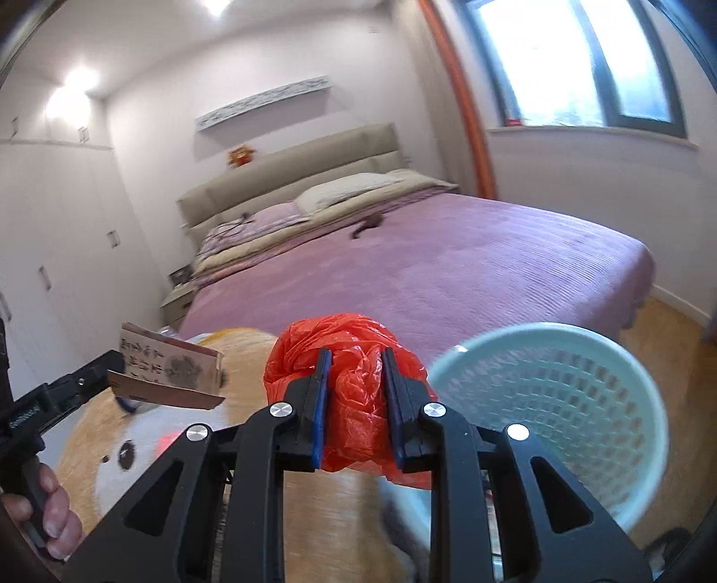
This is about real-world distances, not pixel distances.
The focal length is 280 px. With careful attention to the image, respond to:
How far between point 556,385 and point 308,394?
32.5cm

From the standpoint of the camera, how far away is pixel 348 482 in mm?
179

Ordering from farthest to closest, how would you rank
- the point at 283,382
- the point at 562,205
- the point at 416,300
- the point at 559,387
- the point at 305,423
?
the point at 562,205, the point at 416,300, the point at 559,387, the point at 283,382, the point at 305,423

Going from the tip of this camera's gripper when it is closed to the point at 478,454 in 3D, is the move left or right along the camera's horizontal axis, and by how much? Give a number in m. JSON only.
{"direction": "right", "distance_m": 0.033}

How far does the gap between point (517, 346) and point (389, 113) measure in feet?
8.117

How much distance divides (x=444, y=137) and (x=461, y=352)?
242.7 cm

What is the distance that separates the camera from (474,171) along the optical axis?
6.434 feet

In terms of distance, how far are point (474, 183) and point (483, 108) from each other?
0.649 meters

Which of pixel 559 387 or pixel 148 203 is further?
pixel 148 203

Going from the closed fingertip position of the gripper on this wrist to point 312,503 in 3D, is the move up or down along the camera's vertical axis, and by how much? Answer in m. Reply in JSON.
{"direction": "down", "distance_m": 0.121}

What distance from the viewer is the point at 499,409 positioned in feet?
0.976

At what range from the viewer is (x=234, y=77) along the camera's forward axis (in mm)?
1577

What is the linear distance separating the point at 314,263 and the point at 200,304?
0.605m

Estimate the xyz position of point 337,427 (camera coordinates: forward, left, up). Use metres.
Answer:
(0.091, 0.007, -0.049)

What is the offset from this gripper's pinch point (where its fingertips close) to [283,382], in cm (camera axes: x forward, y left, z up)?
(0.1, 3.9, -1.0)

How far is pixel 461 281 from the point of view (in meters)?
0.710

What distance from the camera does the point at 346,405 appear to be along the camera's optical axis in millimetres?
93

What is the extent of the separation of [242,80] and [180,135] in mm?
671

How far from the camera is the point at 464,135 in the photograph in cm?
182.9

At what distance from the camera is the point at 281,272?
120.1 cm

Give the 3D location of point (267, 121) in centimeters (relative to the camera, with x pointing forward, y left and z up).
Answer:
(184.4, 73.5, 137.9)

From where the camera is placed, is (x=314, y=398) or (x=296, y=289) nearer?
(x=314, y=398)

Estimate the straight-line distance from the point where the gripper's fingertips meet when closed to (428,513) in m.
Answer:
0.129

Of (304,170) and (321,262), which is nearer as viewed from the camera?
(321,262)

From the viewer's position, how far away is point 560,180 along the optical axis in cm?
131.2

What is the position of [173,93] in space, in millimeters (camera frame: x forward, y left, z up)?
(1454, 1544, 1649)

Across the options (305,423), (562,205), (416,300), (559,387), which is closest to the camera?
(305,423)
